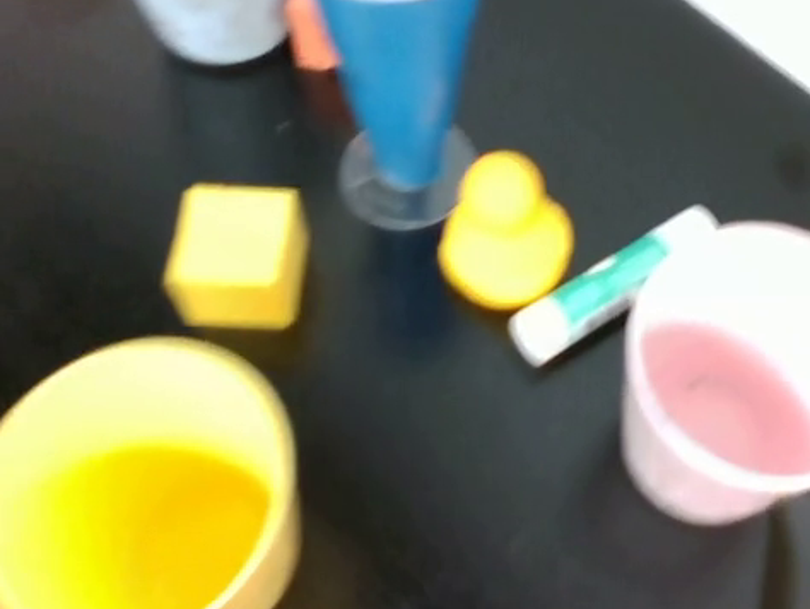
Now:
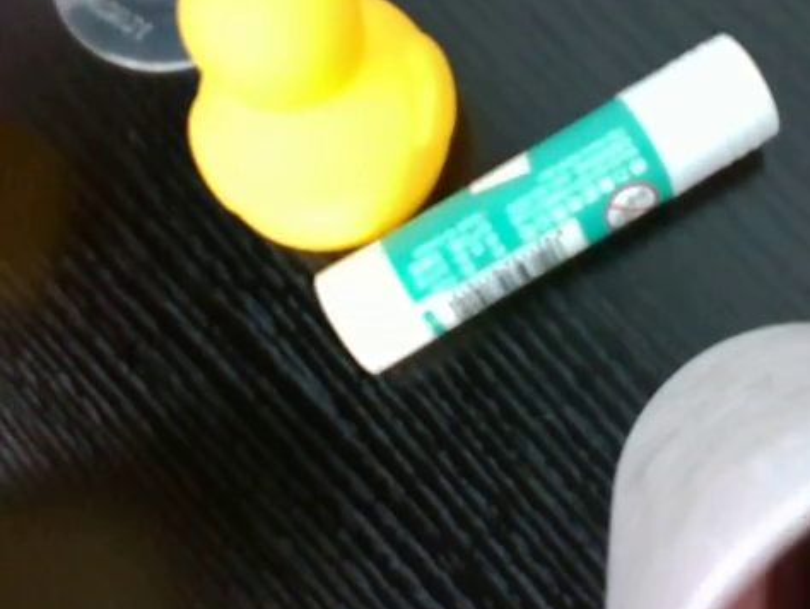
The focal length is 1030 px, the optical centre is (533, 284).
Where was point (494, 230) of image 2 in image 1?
[601, 289]
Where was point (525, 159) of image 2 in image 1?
[610, 260]
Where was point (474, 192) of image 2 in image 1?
[588, 275]
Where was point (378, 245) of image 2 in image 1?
[545, 300]
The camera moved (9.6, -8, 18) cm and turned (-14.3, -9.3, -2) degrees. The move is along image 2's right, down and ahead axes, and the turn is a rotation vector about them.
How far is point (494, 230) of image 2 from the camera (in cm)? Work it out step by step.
Match in image 1: (601, 289)
Lens distortion: small
Corrected for the turn = (601, 289) rotated by (14.3, 9.3, 2) degrees = (782, 29)
Shift in x = 782 − 494 = 288 px
Pixels from centre = 782 − 533 = 249 px
Depth = (focal length × move right − pixels from centre × move ahead) / shift = (1030 × 9.6 − 249 × 18) / 288 = (9888 − 4482) / 288 = 5406 / 288 = 18.8 cm
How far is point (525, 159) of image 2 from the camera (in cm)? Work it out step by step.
Match in image 1: (610, 260)
Lens distortion: small
Corrected for the turn = (610, 260) rotated by (14.3, 9.3, 2) degrees = (794, -3)
Shift in x = 794 − 525 = 269 px
Pixels from centre = 794 − 533 = 261 px
Depth = (focal length × move right − pixels from centre × move ahead) / shift = (1030 × 9.6 − 261 × 18) / 269 = (9888 − 4698) / 269 = 5190 / 269 = 19.3 cm
